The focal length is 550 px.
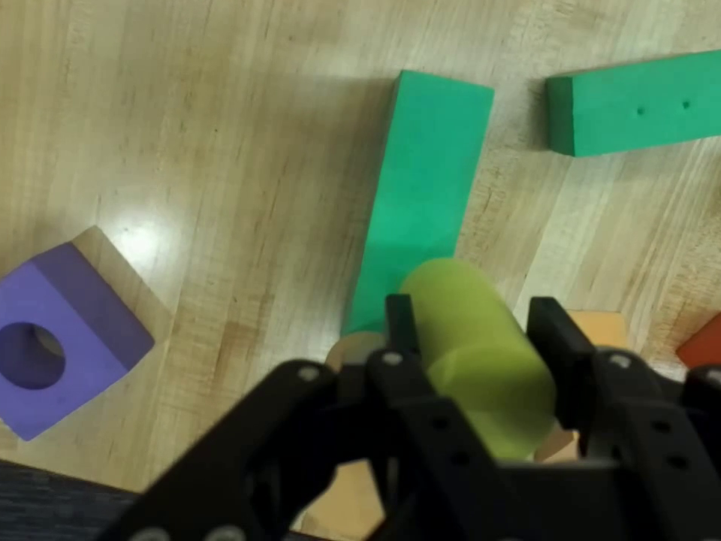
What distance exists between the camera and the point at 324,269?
312mm

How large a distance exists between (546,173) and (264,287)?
167mm

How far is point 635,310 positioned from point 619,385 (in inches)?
8.73

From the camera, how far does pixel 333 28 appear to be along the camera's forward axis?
0.28m

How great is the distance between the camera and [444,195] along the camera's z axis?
0.721 ft

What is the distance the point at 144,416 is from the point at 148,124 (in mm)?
175

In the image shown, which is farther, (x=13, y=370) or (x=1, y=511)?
(x=1, y=511)

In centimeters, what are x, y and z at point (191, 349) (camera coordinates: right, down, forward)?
(-10.0, 4.7, 32.9)

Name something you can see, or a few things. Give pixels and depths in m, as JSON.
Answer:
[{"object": "green arch", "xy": [430, 173], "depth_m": 0.218}, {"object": "yellow cylinder", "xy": [478, 349], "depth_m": 0.140}]

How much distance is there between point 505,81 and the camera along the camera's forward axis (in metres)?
0.28

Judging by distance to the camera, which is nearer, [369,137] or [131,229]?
[369,137]

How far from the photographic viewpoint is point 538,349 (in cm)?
15.9

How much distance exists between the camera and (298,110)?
28.8 cm

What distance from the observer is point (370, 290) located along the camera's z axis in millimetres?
232

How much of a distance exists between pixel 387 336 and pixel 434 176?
0.315 ft

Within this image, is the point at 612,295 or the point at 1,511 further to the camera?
the point at 1,511

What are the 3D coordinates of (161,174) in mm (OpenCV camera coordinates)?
(-107, -52, 302)

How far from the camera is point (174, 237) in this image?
1.020ft
